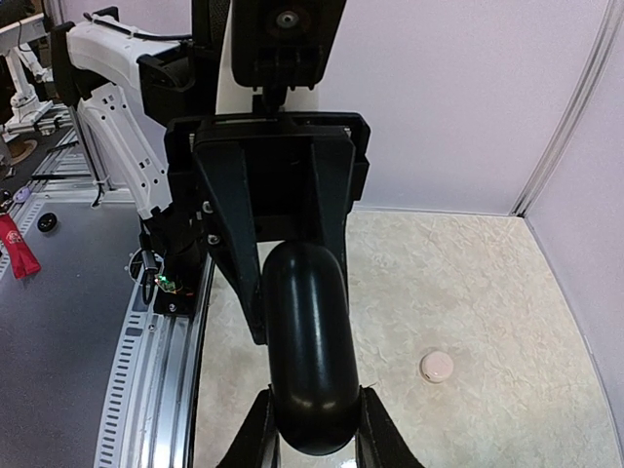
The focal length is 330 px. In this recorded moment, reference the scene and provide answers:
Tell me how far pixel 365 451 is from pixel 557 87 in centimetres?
75.7

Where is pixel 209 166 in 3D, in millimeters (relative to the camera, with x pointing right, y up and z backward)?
(-41, 26, -125)

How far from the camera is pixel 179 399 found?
0.393 meters

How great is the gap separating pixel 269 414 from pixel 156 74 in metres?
0.260

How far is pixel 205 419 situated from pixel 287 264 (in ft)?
1.302

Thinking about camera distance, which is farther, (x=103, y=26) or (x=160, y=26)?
(x=160, y=26)

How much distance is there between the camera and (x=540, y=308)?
0.538 m

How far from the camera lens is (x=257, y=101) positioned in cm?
15.6

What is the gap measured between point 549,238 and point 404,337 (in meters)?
0.469

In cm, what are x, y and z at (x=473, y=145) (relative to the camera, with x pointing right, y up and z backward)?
(33.9, 18.4, -63.5)

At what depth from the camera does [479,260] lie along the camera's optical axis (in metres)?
0.612

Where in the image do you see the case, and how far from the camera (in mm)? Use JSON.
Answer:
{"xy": [310, 340], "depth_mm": 80}

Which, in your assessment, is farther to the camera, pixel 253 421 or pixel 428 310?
pixel 428 310

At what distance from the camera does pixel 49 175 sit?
0.684m

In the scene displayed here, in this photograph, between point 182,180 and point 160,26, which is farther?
point 160,26

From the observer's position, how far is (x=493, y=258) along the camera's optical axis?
619mm

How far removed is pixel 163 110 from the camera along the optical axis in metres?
0.242

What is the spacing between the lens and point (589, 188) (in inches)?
20.62
